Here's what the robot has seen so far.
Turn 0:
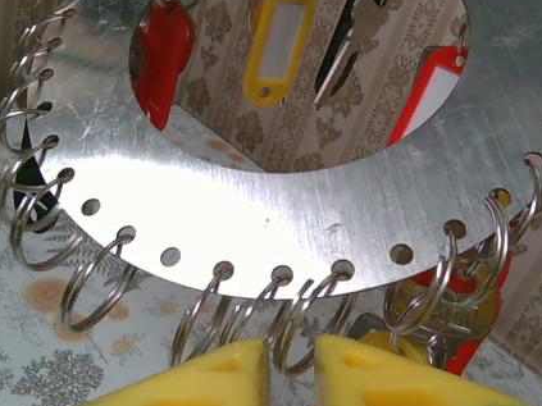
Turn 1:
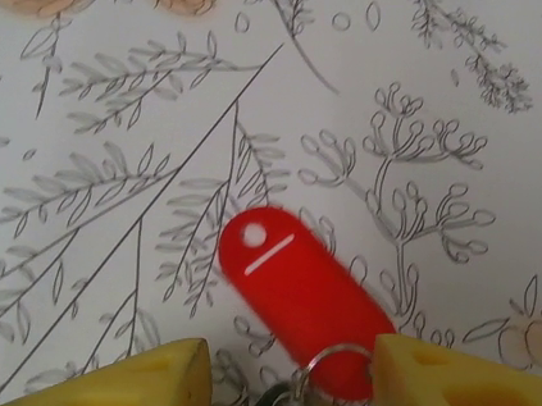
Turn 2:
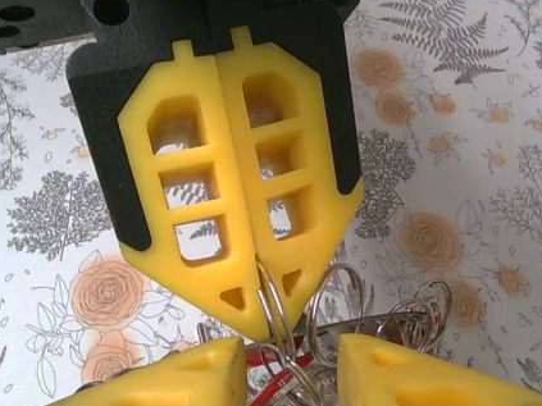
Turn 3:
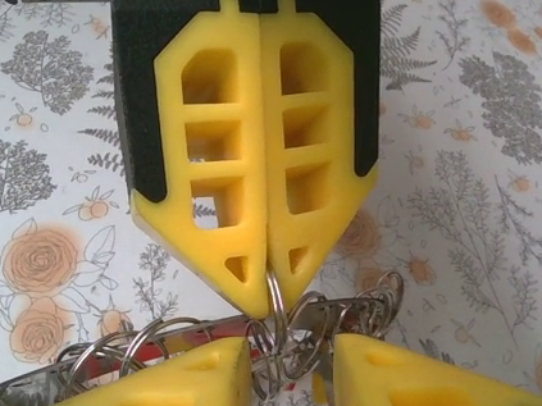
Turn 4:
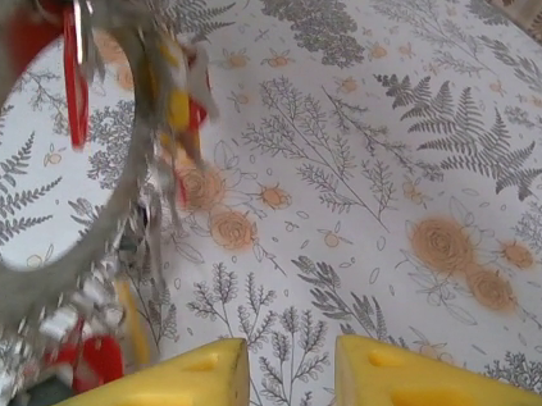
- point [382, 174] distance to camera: 36.5 cm.
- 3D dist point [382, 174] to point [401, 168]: 1.8 cm.
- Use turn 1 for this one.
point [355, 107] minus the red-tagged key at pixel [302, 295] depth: 2.6 cm.
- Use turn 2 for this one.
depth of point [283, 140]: 10.3 cm.
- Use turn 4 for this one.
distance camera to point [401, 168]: 37.2 cm.
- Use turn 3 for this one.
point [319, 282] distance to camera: 32.4 cm.
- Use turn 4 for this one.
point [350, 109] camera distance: 39.7 cm.
